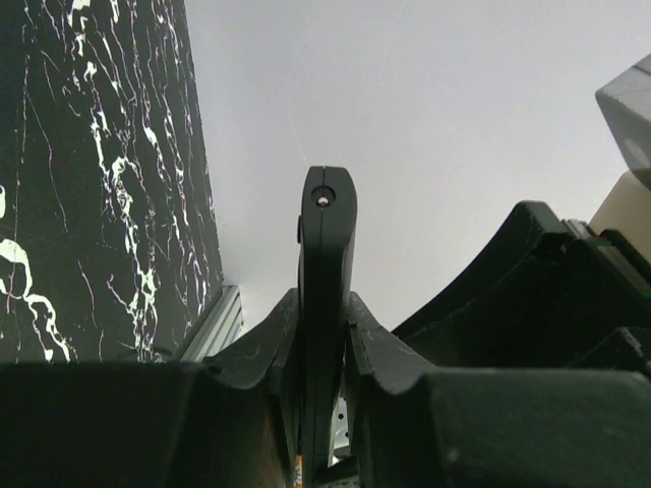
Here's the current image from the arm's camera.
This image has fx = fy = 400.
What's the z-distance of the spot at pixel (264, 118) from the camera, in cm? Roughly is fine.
About 64 cm.
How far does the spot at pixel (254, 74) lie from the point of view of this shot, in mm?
About 623 mm.
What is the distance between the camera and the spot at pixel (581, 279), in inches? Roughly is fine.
About 5 in.
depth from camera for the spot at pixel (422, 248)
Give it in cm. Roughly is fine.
About 71 cm.
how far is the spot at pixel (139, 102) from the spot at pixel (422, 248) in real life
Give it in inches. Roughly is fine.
About 20 in.
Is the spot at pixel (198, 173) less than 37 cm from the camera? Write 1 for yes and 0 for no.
0
